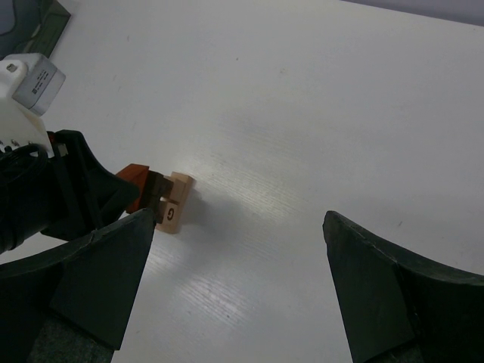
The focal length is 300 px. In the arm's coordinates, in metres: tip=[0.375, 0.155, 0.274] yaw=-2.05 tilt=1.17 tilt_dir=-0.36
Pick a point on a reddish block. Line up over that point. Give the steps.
Reddish block: pixel (134, 177)
Spot straight below the gripper: (298, 247)
Error right in the image ≈ -0.174 m
Error up in the image ≈ 0.075 m
Image right, in the arm's axes = (cos(yaw), sin(yaw)) = (cos(-2.05), sin(-2.05)) = (-0.461, -0.887)
Image up, in the arm's axes = (-sin(yaw), cos(yaw)) = (0.887, -0.461)
Move = error right × image right + error up × image up = -0.174 × (-0.461, -0.887) + 0.075 × (0.887, -0.461) = (0.147, 0.120) m
Target = tip + move = (0.375, 0.155) + (0.147, 0.120) = (0.522, 0.275) m
Distance to move = √(0.147² + 0.120²) = 0.190 m
Lined up before moving (within 0.02 m)? 0.190 ≥ 0.02, so no
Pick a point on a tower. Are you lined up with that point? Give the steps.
Tower: pixel (174, 206)
Spot straight below the gripper: (298, 247)
Error right in the image ≈ -0.170 m
Error up in the image ≈ 0.057 m
Image right, in the arm's axes = (cos(yaw), sin(yaw)) = (cos(-2.05), sin(-2.05)) = (-0.461, -0.887)
Image up, in the arm's axes = (-sin(yaw), cos(yaw)) = (0.887, -0.461)
Move = error right × image right + error up × image up = -0.170 × (-0.461, -0.887) + 0.057 × (0.887, -0.461) = (0.129, 0.125) m
Target = tip + move = (0.375, 0.155) + (0.129, 0.125) = (0.504, 0.280) m
Distance to move = √(0.129² + 0.125²) = 0.180 m
Lined up (within 0.02 m)? 0.180 ≥ 0.02, so no
